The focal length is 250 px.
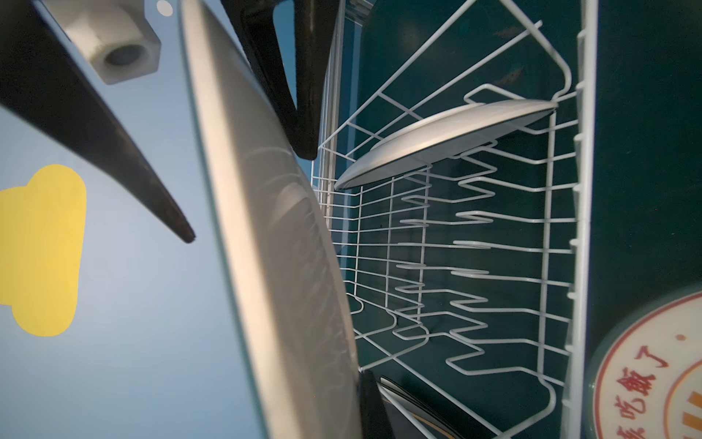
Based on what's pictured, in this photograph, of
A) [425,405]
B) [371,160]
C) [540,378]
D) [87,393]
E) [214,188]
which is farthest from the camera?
[87,393]

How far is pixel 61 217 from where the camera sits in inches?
15.22

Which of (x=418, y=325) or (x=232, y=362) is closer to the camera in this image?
(x=418, y=325)

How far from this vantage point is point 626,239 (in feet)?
0.600

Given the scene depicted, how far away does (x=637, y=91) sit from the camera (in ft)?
0.607

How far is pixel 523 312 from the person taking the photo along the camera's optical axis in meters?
0.236

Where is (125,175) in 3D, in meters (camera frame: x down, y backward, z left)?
(-0.019, -0.072, 0.065)

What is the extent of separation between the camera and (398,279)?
39.6cm

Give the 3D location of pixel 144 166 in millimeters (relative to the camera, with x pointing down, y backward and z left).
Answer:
(-22, -73, 60)

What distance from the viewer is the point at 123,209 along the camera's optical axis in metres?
0.420

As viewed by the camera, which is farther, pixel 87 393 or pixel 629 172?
pixel 87 393

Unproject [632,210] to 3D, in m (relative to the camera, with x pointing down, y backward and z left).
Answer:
(-0.025, -0.182, -0.213)

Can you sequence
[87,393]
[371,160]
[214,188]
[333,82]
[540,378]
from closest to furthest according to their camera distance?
[214,188] < [371,160] < [540,378] < [87,393] < [333,82]

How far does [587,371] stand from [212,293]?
541 millimetres

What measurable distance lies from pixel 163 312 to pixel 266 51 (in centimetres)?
50.3

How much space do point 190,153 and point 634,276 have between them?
24.04 inches

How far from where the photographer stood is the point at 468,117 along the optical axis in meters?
0.152

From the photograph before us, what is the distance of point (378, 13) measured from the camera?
54.1 centimetres

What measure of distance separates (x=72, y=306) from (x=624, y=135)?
708mm

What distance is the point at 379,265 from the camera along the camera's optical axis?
445mm

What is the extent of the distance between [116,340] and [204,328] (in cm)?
13.1

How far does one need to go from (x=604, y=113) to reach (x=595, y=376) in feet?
0.639

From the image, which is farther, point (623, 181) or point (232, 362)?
point (232, 362)
